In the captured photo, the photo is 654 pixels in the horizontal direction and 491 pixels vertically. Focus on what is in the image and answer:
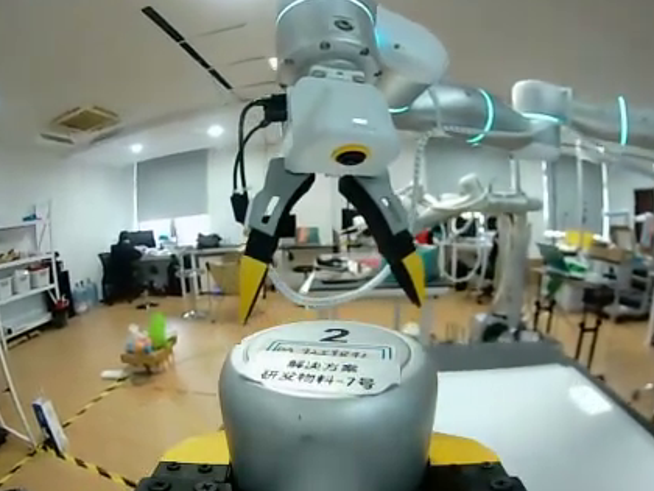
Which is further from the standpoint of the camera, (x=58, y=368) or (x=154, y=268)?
(x=154, y=268)

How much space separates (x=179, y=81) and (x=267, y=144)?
7.629ft

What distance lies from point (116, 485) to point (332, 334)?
5.442ft

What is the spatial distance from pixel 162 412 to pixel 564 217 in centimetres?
529.0

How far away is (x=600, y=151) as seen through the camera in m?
3.539

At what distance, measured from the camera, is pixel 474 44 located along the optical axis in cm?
231.2

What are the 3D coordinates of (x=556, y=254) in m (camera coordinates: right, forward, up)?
(1.717, 2.047, -0.010)

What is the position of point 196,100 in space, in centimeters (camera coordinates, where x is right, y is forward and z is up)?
(-152.8, 344.7, 176.5)

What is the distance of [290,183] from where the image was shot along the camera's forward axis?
10.35 inches

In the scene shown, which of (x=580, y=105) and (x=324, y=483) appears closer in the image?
(x=324, y=483)

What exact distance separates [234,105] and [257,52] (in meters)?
1.289

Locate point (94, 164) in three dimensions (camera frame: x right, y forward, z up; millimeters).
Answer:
(-3825, 4367, 1490)

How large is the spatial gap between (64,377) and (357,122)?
3008mm

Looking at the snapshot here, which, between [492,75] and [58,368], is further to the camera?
[492,75]

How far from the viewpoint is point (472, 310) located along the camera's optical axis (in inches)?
139.59

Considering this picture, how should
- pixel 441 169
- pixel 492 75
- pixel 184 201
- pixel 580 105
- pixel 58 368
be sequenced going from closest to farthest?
1. pixel 580 105
2. pixel 58 368
3. pixel 492 75
4. pixel 441 169
5. pixel 184 201

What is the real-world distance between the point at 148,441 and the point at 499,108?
1.978 m

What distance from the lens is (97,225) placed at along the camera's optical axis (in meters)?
4.484

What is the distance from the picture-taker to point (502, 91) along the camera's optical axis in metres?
3.169

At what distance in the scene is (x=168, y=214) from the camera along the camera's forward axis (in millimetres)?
5134

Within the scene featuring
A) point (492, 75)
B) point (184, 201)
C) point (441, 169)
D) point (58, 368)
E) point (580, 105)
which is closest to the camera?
point (580, 105)

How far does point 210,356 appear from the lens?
2.581 m

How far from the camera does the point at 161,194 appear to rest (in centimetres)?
509.2
